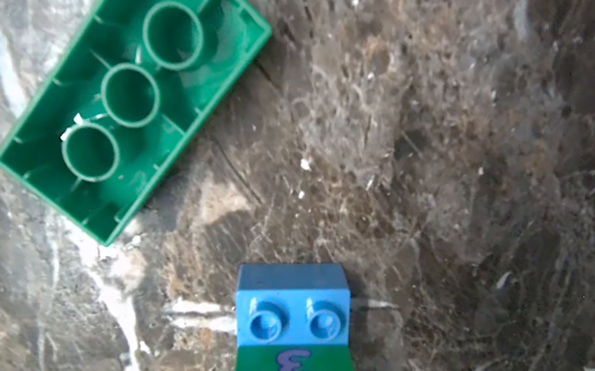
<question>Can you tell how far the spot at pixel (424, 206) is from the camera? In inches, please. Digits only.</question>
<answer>5.6</answer>
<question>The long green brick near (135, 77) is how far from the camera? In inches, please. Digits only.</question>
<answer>4.5</answer>
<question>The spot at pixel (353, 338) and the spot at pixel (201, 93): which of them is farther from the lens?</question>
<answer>spot at pixel (353, 338)</answer>
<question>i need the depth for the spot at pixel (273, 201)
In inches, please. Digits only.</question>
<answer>5.5</answer>
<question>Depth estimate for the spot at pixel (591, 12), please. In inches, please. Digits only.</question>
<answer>5.2</answer>
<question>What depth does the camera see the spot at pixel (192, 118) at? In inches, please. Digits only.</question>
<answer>4.9</answer>
